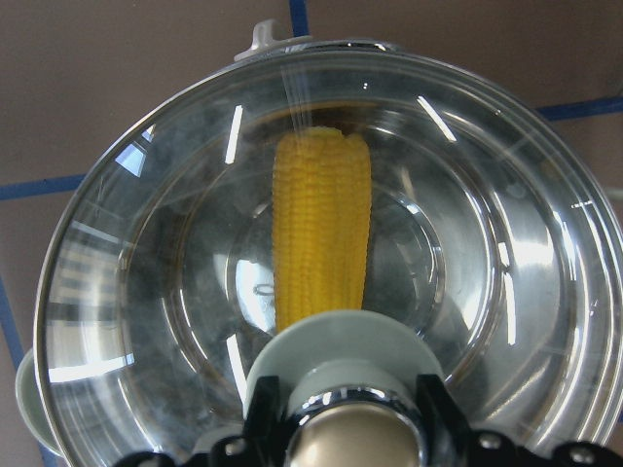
the depth at point (177, 304)? A rough figure will do. Use a full sentence.
=> Seen from the camera, point (177, 304) lies at a depth of 0.25 m.
Need depth of point (159, 59) from the camera. A rough figure will do. Use a full sentence.
=> The image puts point (159, 59) at a depth of 0.29 m.
At what distance from the camera does point (304, 326) appear? A rough figure will do. Use a full sentence.
=> The image puts point (304, 326) at a depth of 0.15 m.
Please tell me the depth of point (99, 31) as seen from the camera. A rough figure will do. Use a full sentence.
=> The camera sees point (99, 31) at a depth of 0.29 m.
Is point (413, 301) at a shallower depth than point (558, 182)? True or false?
=> False
Depth to point (245, 448), please. A rough figure will do. Use a full sentence.
=> In camera coordinates, point (245, 448) has a depth of 0.11 m.
